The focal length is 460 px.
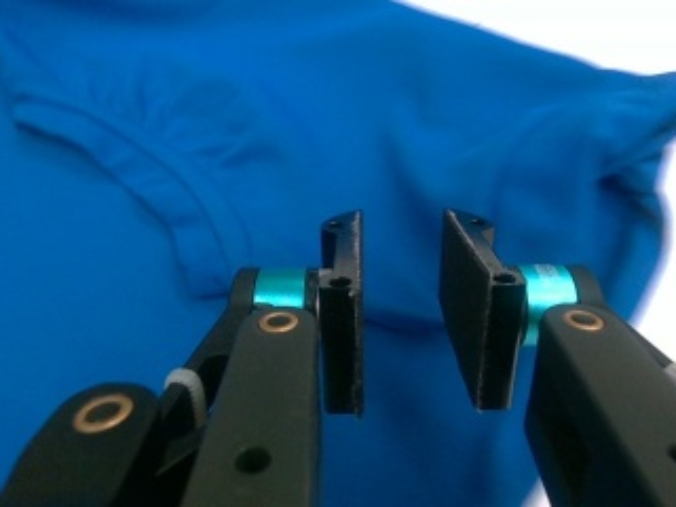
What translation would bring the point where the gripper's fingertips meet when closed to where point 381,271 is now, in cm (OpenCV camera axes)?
(-0.2, -0.2, 1.1)

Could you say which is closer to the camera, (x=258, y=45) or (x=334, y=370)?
(x=334, y=370)

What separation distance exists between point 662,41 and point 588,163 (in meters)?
0.093

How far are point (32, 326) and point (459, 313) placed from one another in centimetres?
13.1

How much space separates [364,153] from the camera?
15.2cm

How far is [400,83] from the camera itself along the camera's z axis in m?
0.163

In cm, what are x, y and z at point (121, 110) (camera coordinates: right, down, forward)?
(-8.2, -5.4, 17.6)

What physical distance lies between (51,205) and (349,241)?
12.7 cm

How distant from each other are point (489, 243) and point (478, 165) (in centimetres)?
5.4

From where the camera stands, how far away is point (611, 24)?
18.1 centimetres

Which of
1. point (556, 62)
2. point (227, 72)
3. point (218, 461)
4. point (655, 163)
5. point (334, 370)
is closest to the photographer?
point (218, 461)

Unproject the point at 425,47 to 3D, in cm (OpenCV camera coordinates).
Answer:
(3.2, -7.5, 16.5)

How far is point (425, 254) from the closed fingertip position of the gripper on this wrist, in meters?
0.016

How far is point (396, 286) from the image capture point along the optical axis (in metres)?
0.118

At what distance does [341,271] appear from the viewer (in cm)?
8.3

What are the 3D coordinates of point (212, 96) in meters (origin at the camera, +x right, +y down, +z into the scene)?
(-0.046, -0.058, 0.170)

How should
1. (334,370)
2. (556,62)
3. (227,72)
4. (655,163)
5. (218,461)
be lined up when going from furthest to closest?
(227,72) → (556,62) → (655,163) → (334,370) → (218,461)

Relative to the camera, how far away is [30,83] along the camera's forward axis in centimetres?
18.6

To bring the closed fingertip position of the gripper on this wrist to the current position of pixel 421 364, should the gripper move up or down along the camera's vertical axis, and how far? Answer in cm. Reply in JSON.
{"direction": "down", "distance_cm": 1.9}

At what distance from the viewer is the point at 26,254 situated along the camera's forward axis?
6.27 inches

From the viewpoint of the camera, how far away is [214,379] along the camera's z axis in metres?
0.070

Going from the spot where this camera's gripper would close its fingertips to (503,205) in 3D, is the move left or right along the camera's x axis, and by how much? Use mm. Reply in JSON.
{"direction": "right", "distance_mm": 34}

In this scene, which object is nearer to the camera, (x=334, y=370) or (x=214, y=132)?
(x=334, y=370)

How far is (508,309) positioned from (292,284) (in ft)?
0.125

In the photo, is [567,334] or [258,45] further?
[258,45]

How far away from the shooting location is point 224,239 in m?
0.133

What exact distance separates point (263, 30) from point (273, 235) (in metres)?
0.099
